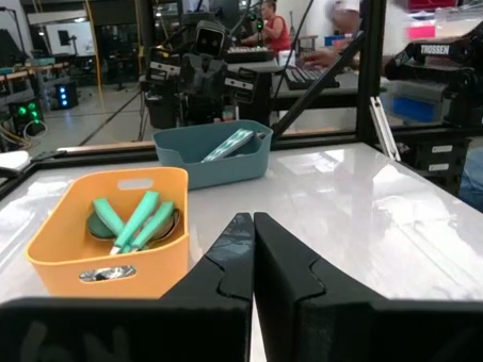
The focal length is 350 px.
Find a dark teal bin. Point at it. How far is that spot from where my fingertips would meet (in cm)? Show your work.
Where the fingertips would meet: at (249, 234), depth: about 11.0 cm
Dark teal bin: at (184, 144), depth: about 69.4 cm
Ahead = object depth - fingertip depth = 69.4 - 11.0 = 58.4 cm
Right of the fingertips: about -7.5 cm
Down from the fingertips: about -7.8 cm
Distance = sqrt(ahead^2 + right^2 + down^2) = sqrt(58.4^2 + (-7.5)^2 + (-7.8)^2) = 59.4 cm
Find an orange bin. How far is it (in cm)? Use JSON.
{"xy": [73, 249], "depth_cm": 38.6}
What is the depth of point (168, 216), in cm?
45.6
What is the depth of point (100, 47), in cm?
440.9
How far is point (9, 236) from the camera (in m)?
0.486
